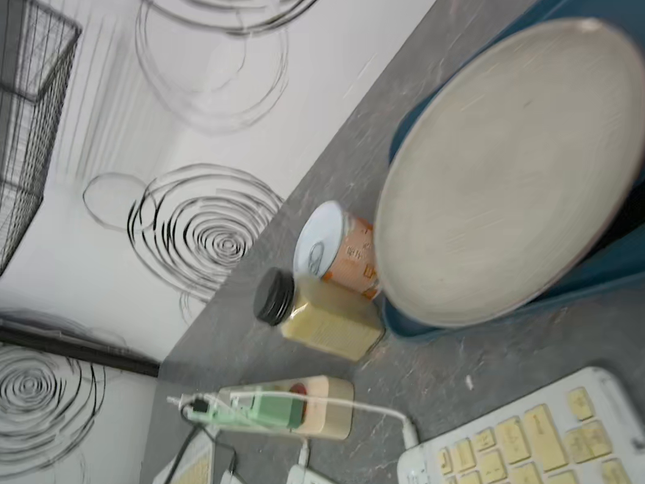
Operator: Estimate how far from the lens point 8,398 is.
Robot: About 79.2 centimetres
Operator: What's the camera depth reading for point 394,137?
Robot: About 41.4 centimetres
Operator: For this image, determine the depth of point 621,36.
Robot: About 23.3 centimetres
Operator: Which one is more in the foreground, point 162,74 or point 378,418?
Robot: Point 378,418
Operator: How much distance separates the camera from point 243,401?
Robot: About 33.9 centimetres
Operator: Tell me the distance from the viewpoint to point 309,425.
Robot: About 33.6 centimetres
